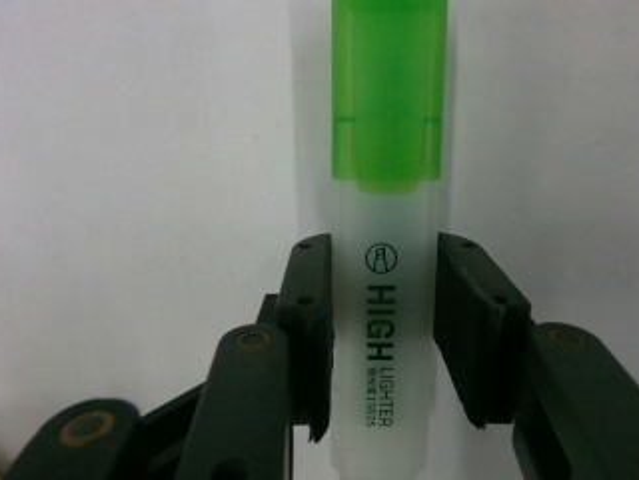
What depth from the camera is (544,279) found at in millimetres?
116

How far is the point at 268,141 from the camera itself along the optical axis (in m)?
0.118

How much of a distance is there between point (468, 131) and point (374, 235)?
0.047 m

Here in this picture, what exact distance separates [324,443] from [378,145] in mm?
93

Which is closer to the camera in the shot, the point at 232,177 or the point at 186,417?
the point at 186,417

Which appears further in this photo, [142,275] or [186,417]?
[142,275]

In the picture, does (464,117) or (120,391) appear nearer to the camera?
(464,117)

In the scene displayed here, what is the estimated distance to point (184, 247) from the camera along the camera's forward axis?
12.7 centimetres

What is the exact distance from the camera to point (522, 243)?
0.114m

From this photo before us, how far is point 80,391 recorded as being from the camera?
14.1cm

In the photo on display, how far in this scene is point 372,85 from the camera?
7.7 cm

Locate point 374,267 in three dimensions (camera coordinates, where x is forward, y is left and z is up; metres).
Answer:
(0.085, -0.011, -0.005)

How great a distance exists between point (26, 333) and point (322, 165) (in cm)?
10.6

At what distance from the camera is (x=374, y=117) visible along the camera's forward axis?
0.078 metres

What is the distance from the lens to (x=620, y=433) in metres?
0.048

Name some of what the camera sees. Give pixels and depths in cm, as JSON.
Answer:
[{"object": "green cap", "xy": [388, 95], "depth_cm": 7.7}, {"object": "highlighter", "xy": [384, 249], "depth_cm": 8.4}]

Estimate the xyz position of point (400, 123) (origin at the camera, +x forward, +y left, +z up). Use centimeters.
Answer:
(7.8, -1.5, 2.1)

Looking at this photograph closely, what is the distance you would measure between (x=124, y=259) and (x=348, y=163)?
3.20 inches
